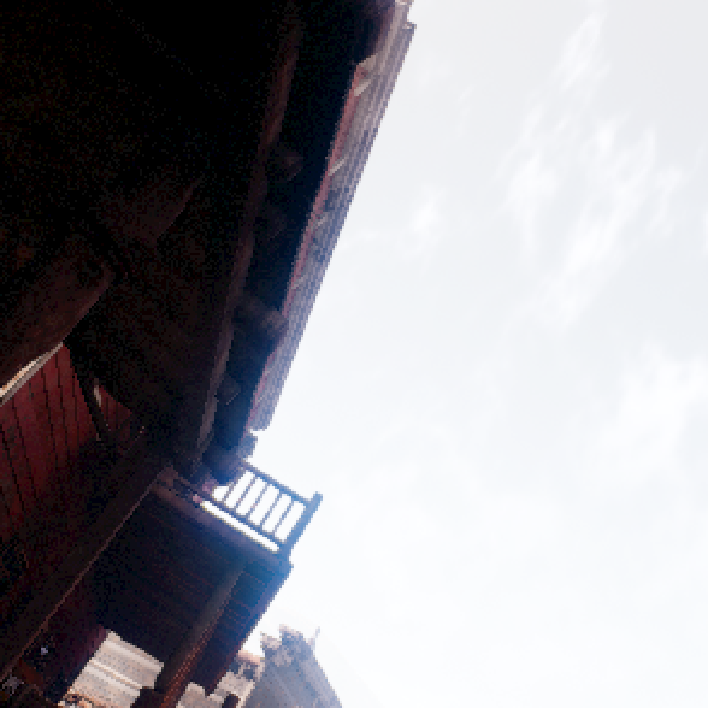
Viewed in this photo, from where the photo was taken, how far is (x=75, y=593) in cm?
1495

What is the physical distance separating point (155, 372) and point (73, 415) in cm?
399

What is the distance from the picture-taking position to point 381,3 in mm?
2648

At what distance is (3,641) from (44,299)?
3247 mm

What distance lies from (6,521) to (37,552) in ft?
6.65

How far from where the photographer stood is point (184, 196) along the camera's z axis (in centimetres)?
339

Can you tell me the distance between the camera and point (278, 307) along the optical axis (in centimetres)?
434

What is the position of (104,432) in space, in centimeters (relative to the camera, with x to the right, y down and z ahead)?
(-195, 62, 598)

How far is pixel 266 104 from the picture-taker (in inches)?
118

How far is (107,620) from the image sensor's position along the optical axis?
17905mm

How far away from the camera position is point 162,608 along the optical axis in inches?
603

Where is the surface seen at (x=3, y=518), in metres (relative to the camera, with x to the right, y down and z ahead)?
(-4.23, 2.00, 9.22)

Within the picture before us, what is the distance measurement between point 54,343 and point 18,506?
746cm

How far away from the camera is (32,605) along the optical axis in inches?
204

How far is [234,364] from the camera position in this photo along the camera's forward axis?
5093 mm

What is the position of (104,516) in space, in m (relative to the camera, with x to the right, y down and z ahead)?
(-1.84, 1.20, 5.62)
